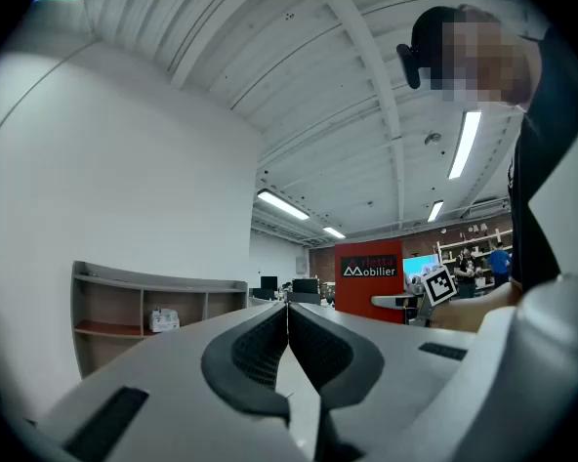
**Question:** Please determine how far apart the point at (254, 232) and the point at (223, 210) are.
A. 827.9 centimetres
B. 357.4 centimetres
C. 1260.0 centimetres
D. 544.0 centimetres
**Answer:** B.

**Question:** Please determine how far apart the point at (311, 315) and the point at (263, 325) are.
A. 2.2 centimetres
B. 3.2 centimetres
**Answer:** B.

**Question:** Please determine how far apart the point at (375, 203) and the point at (344, 285) are.
A. 199.3 centimetres
B. 346.5 centimetres
C. 602.3 centimetres
**Answer:** B.

**Question:** Now determine: the point at (375, 203) or the point at (223, 210), which is farther from the camera?
A. the point at (375, 203)
B. the point at (223, 210)
**Answer:** A.

**Question:** How far does the camera sit from the point at (344, 285)?
A. 18.7 centimetres
B. 34.7 centimetres
**Answer:** B.

**Question:** The point at (263, 325) or the point at (254, 232), farther from camera?
A. the point at (263, 325)
B. the point at (254, 232)
**Answer:** B.

**Question:** Given the point at (311, 315) and the point at (290, 258), return the one farther from the camera.
A. the point at (290, 258)
B. the point at (311, 315)
**Answer:** A.

